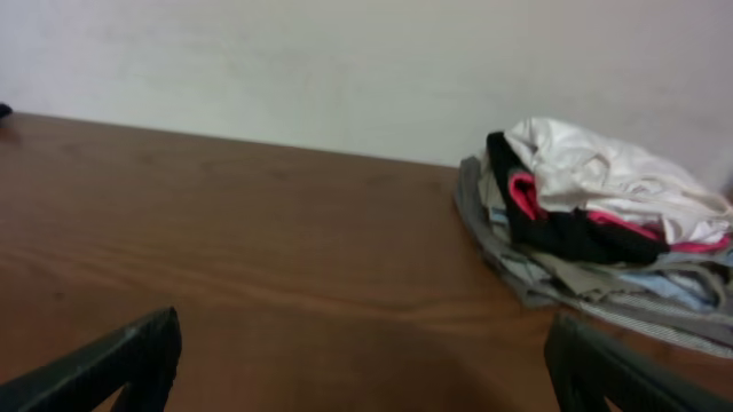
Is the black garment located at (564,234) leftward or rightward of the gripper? Going by the photo, right.
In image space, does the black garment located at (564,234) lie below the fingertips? No.
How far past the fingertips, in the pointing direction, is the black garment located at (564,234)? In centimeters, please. That'd be 22.2 cm.
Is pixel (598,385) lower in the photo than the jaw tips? Yes.
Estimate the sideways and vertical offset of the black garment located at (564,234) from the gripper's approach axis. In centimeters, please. You'd move 18.0 cm to the right and 9.2 cm down.
